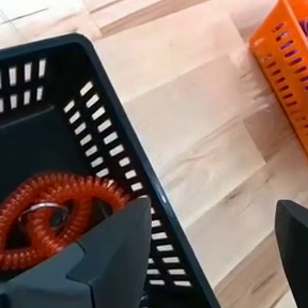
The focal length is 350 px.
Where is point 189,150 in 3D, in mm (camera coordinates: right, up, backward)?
(26, 3, -243)

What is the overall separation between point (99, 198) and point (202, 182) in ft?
0.28

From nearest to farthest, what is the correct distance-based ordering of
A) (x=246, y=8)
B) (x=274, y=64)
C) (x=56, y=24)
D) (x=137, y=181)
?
(x=137, y=181), (x=56, y=24), (x=274, y=64), (x=246, y=8)

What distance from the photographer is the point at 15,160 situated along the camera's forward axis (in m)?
0.20

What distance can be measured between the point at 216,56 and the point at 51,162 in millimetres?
151

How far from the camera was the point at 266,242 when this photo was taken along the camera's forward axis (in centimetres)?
25.3

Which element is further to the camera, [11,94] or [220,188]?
[220,188]

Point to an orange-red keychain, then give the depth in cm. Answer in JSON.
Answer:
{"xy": [42, 218], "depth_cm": 18.2}

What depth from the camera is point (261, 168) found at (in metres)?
0.27

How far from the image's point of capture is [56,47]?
16.3 centimetres

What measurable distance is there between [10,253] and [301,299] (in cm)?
14.2

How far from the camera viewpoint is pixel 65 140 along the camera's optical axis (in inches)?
8.18

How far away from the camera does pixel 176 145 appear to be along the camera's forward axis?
24.0 cm

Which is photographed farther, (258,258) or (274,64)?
(274,64)

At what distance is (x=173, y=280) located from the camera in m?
0.18

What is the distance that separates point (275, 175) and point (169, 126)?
98 mm

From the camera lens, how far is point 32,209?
0.18m

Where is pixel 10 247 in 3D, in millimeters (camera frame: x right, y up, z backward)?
(-73, -48, -185)
